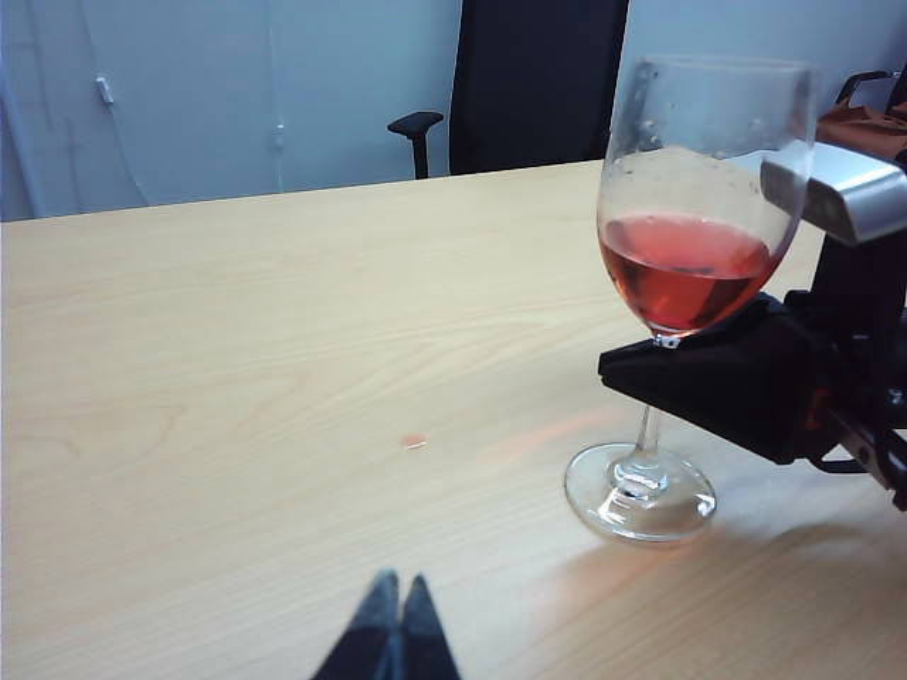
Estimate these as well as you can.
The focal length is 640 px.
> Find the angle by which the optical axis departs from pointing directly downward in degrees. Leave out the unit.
60
